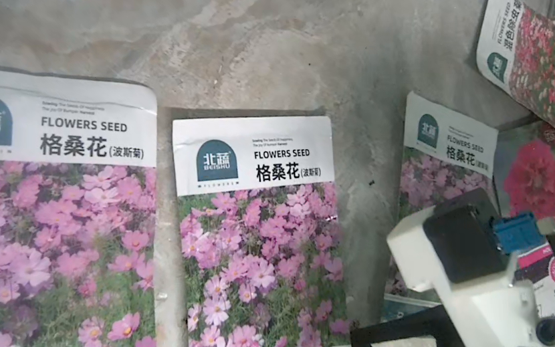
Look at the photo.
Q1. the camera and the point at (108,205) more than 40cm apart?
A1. No

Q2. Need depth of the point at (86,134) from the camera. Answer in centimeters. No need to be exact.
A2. 24cm

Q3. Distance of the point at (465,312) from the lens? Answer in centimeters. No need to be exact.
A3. 21cm

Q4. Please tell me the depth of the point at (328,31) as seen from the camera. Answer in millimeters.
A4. 324mm

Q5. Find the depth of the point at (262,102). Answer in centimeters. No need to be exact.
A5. 29cm

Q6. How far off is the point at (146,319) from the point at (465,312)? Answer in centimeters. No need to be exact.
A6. 16cm

